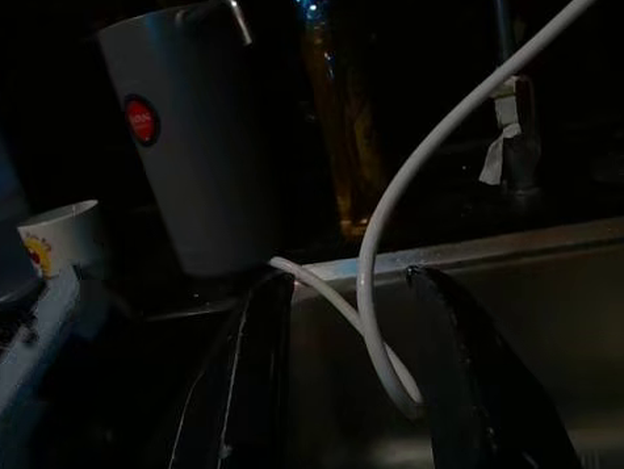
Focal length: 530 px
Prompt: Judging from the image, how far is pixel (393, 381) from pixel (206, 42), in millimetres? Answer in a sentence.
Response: The distance from pixel (393, 381) to pixel (206, 42) is 306 mm.

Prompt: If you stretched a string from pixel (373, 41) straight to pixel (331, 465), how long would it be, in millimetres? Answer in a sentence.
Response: Pixel (373, 41) and pixel (331, 465) are 409 mm apart.

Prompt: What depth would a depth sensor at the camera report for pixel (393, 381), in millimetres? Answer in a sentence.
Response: The range from the camera to pixel (393, 381) is 344 mm.

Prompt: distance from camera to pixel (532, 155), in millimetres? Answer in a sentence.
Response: In camera coordinates, pixel (532, 155) has a depth of 449 mm.

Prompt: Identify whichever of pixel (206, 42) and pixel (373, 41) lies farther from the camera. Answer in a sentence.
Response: In this photo, of pixel (206, 42) and pixel (373, 41), the more distant one is pixel (373, 41).

